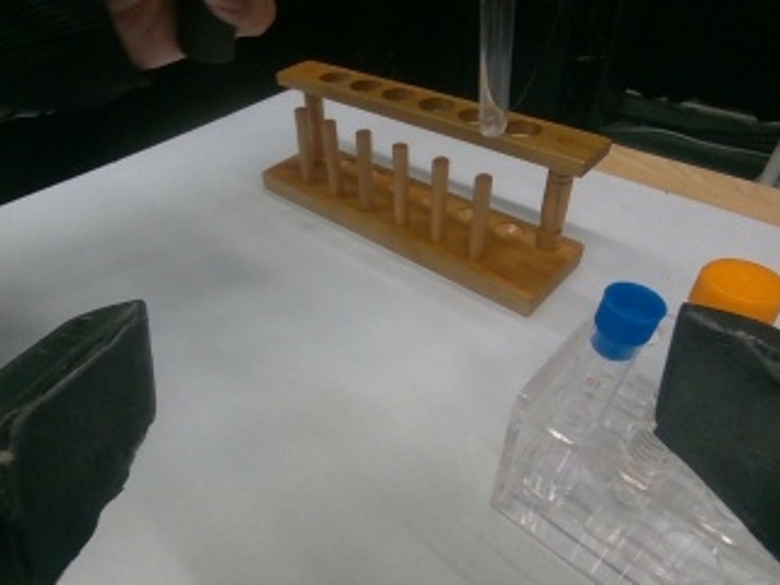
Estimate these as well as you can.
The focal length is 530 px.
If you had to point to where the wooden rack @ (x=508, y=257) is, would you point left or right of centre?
right
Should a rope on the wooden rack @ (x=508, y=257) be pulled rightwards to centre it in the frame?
no
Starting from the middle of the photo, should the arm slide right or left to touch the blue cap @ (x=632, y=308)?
right
